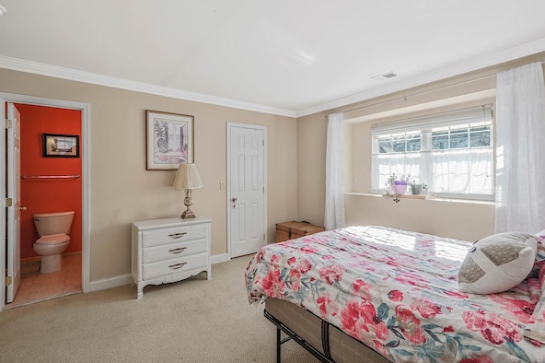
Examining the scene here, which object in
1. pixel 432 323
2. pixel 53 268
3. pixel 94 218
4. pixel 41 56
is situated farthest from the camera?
pixel 53 268

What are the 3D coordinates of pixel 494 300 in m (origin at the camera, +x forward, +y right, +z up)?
(1.21, 1.01, -0.54)

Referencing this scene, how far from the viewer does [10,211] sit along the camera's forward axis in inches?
113

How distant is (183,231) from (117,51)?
6.57ft

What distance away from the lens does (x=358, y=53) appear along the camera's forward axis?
252 cm

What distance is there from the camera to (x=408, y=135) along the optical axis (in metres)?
3.77

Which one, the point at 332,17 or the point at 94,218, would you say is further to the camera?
the point at 94,218

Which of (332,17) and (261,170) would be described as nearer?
(332,17)

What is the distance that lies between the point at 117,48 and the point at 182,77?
82 centimetres

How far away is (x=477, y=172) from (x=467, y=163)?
15 cm

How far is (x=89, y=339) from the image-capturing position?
7.46 feet

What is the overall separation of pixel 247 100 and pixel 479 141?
314cm

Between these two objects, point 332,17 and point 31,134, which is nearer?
point 332,17

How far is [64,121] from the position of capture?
449 cm

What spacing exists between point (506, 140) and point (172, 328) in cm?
351

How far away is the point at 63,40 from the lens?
2320 mm

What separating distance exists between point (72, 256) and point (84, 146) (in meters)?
2.45

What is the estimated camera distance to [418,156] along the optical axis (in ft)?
12.0

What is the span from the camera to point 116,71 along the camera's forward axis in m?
3.02

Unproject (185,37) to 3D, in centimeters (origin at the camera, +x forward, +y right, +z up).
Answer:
(225, -72, 120)

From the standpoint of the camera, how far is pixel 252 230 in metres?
4.50

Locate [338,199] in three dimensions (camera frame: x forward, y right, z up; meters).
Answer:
(4.14, 1.02, -0.27)

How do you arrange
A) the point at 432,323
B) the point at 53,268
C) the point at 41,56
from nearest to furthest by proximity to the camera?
the point at 432,323 < the point at 41,56 < the point at 53,268
